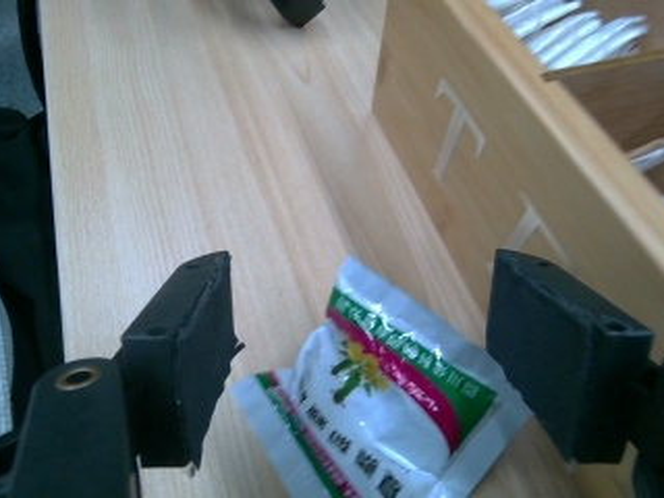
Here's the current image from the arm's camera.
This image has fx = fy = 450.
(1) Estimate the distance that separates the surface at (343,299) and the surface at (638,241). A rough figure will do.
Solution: 3 in
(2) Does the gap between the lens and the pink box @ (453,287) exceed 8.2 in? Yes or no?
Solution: No pink box in view, so I can't say.
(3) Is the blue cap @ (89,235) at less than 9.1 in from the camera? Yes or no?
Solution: The camera can't see the blue cap from here.
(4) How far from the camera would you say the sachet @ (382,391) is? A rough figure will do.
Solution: 5 in
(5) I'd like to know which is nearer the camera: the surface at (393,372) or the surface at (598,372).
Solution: the surface at (598,372)
